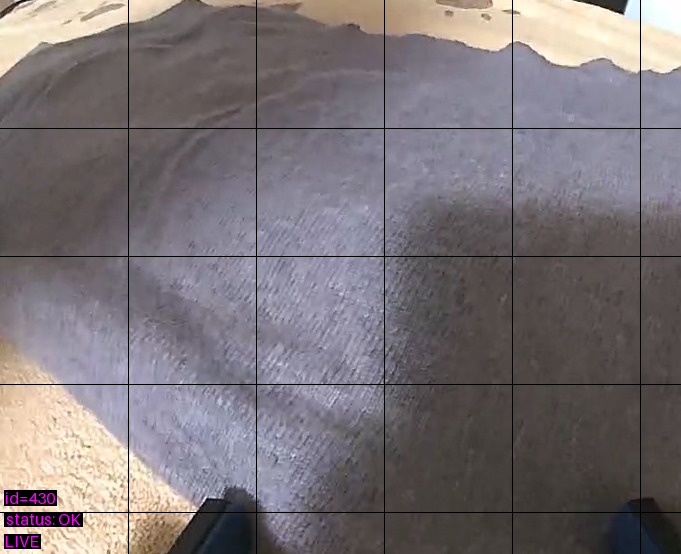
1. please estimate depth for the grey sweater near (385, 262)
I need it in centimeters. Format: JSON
{"value_cm": 15}
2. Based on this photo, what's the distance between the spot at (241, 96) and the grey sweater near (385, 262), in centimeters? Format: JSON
{"value_cm": 12}
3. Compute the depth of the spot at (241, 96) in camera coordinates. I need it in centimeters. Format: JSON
{"value_cm": 23}
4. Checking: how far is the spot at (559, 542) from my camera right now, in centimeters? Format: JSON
{"value_cm": 10}
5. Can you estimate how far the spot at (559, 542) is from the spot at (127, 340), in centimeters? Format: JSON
{"value_cm": 12}
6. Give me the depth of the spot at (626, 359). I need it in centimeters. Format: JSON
{"value_cm": 12}
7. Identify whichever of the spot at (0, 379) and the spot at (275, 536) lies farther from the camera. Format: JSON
{"value": "spot at (0, 379)"}
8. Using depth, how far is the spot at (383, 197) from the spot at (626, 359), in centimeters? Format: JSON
{"value_cm": 8}
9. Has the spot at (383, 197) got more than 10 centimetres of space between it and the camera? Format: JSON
{"value": true}
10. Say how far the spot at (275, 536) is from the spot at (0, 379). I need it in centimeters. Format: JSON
{"value_cm": 11}
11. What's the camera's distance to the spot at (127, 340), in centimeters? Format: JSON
{"value_cm": 14}
